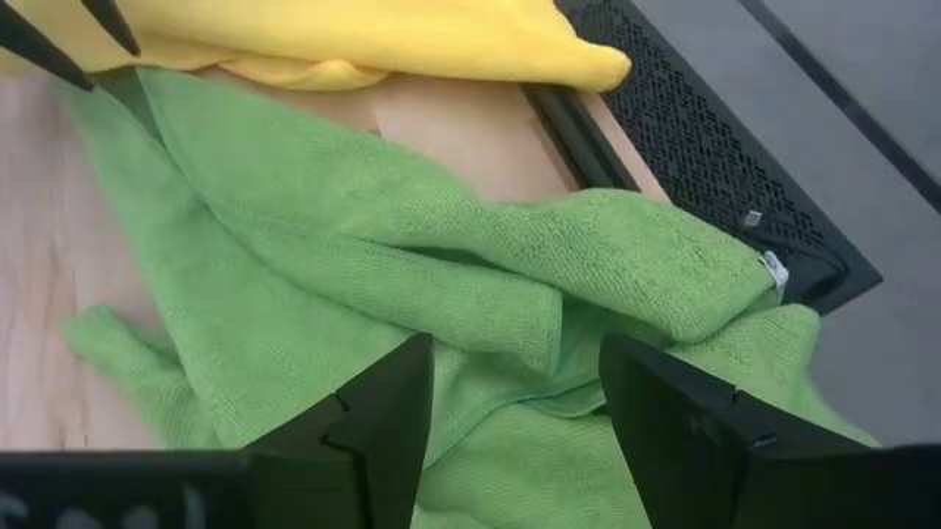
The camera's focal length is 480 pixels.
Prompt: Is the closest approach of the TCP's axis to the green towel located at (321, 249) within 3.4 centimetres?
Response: no

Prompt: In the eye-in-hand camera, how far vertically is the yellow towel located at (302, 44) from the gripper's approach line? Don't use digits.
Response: up: eight centimetres

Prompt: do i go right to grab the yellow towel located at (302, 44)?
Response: no

